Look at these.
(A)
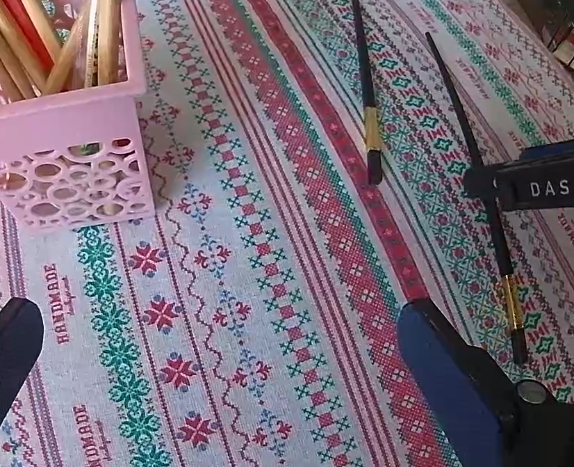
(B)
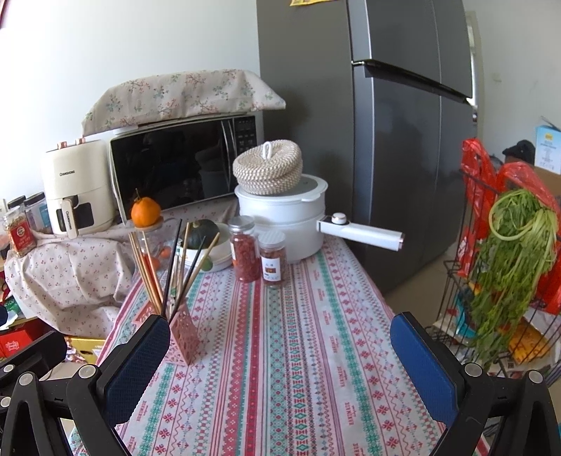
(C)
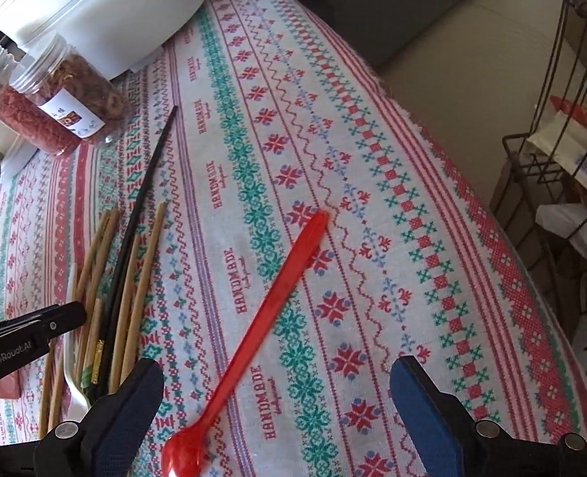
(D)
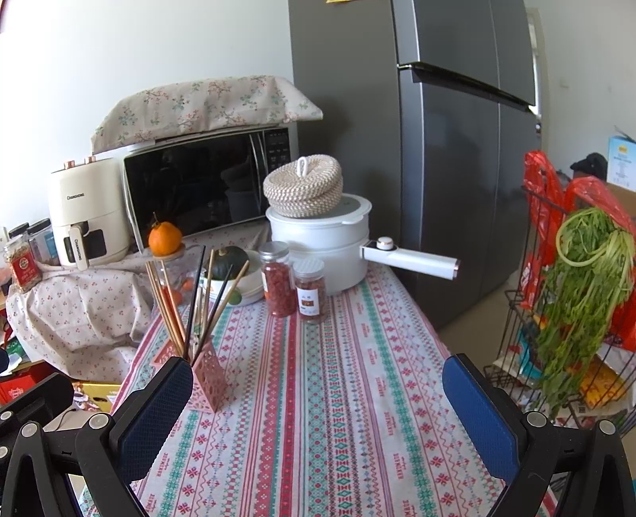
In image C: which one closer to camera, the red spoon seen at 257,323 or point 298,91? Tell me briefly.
I'd say the red spoon seen at 257,323.
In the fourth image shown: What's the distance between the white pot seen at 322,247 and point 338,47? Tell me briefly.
Approximately 64.3 cm.
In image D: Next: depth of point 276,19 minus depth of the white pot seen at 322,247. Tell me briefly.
Just about 25.0 cm.
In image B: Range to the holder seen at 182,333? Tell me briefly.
That's 38.2 cm.
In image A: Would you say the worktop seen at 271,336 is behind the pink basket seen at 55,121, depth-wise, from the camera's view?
yes
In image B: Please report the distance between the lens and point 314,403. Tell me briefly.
Roughly 31.6 cm from the viewpoint.
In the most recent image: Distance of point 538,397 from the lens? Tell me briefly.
Maybe 32.9 cm.
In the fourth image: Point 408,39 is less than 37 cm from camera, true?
no
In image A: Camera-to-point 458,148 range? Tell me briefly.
26.6 cm, roughly.
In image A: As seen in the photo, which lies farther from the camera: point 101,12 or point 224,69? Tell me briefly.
Point 224,69 is deeper.
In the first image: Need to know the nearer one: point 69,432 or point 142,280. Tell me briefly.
That would be point 69,432.
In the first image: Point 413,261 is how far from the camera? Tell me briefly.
Roughly 22.7 cm from the viewpoint.
